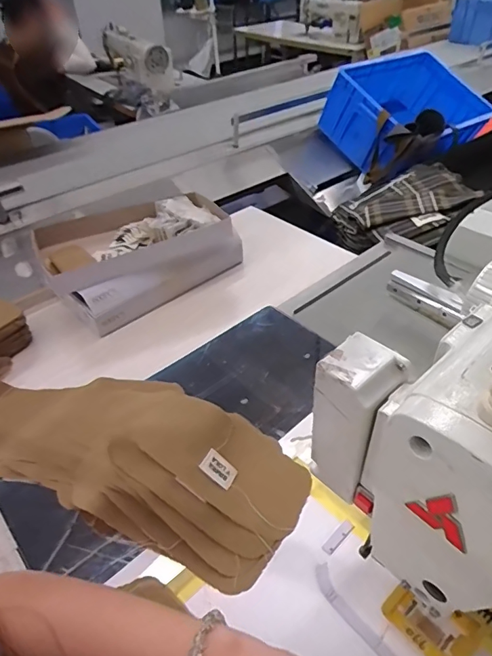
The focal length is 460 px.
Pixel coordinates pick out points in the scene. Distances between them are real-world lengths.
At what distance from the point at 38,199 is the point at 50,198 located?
0.104 feet

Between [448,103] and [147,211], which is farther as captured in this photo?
[448,103]

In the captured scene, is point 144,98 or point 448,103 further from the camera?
point 144,98

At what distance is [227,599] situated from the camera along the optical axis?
41.6 centimetres

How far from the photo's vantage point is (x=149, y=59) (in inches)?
87.46

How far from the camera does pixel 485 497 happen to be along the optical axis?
0.23m

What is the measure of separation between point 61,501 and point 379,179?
1266 millimetres

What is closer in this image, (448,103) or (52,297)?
(52,297)

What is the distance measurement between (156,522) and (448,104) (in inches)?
70.30

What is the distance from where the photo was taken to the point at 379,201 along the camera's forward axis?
1.04 meters

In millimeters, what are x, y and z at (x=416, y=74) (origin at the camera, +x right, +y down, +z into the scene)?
(640, -950, 1722)

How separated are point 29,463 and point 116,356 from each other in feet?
0.66

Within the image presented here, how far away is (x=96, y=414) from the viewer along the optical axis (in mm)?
562

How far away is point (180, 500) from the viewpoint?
18.07 inches

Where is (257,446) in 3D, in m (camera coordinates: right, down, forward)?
(0.013, 0.135, 0.520)

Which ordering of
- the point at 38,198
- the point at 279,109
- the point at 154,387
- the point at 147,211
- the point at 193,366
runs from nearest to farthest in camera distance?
1. the point at 154,387
2. the point at 193,366
3. the point at 147,211
4. the point at 38,198
5. the point at 279,109

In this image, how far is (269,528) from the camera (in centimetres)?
46.2

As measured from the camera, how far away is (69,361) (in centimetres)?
68.6

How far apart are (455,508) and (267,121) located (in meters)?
1.48

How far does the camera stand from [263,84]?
207.7 centimetres

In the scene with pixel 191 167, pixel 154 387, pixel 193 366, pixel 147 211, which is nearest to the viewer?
pixel 154 387

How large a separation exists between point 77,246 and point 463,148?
5.371ft

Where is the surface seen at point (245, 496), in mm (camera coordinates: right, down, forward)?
(0, 176, 478)
